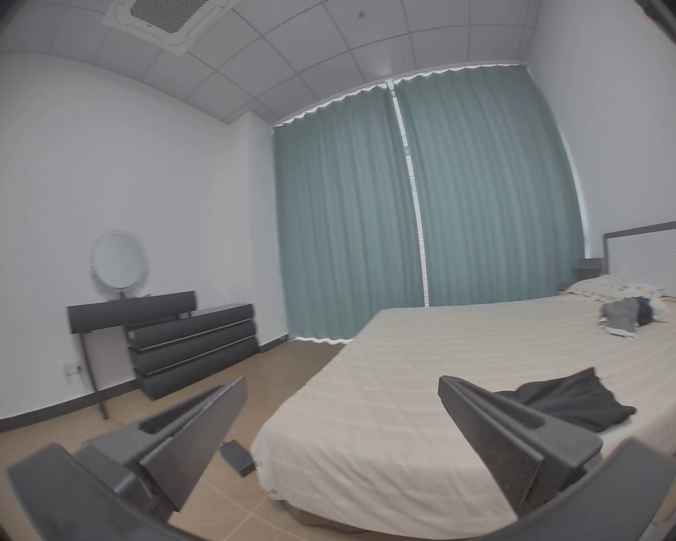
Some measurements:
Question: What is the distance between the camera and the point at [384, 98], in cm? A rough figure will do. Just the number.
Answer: 192

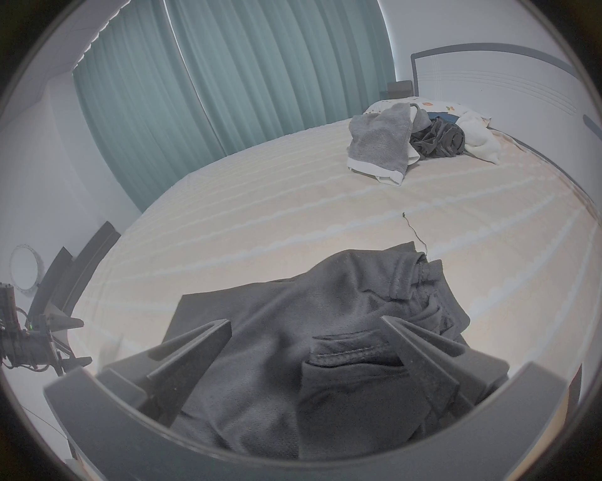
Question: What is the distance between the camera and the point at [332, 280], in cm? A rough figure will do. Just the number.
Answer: 14

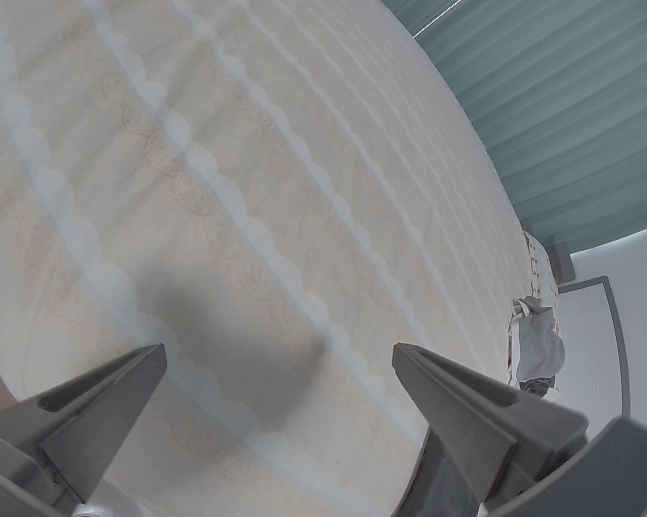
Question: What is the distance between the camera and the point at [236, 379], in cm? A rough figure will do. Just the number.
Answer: 11

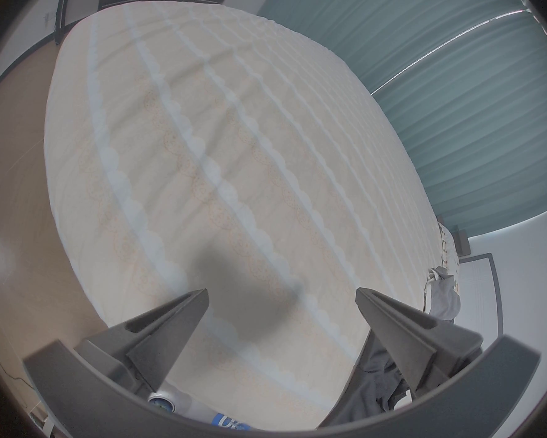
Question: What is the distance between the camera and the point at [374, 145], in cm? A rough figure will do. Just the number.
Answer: 40

